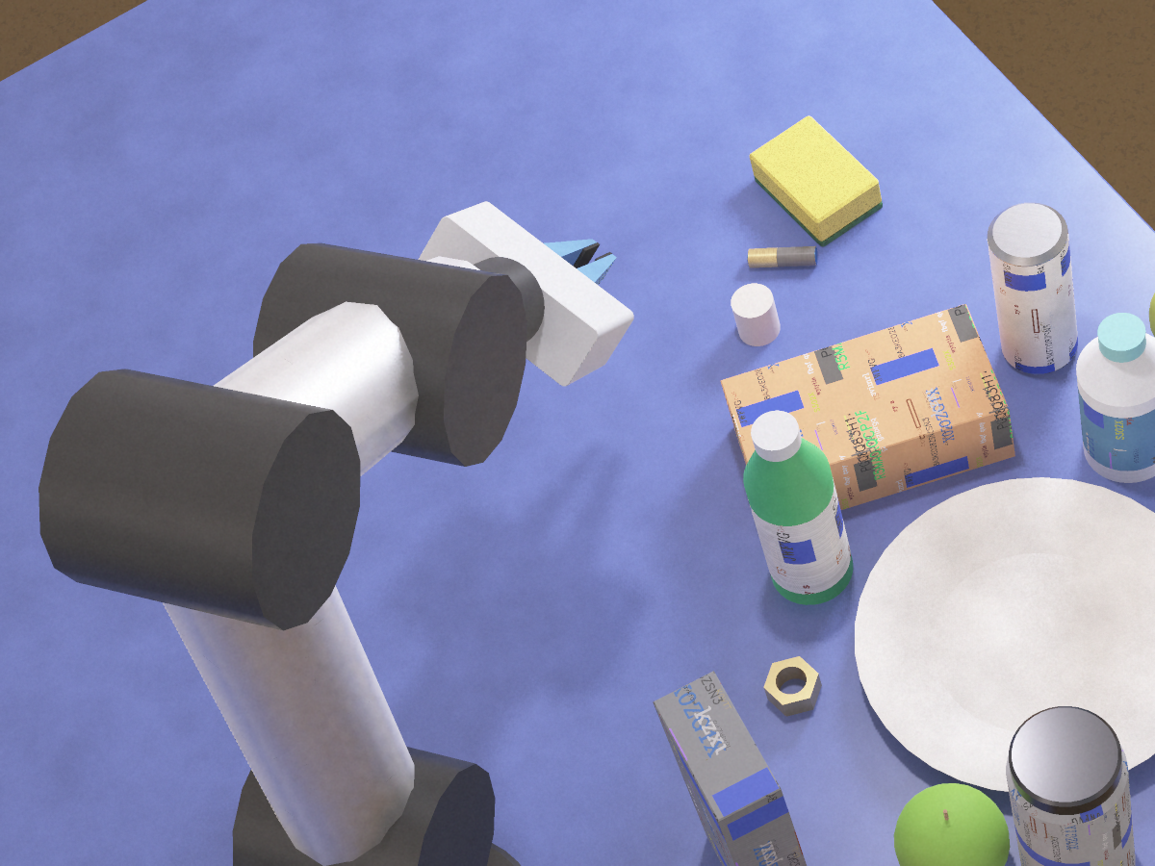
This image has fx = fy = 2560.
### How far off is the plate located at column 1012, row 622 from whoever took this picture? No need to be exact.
About 168 cm.

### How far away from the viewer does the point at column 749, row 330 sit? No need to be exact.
About 183 cm.

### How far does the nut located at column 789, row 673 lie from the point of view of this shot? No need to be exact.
About 169 cm.

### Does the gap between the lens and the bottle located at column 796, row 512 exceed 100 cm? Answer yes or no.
Yes.

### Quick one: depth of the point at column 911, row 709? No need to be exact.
About 165 cm.

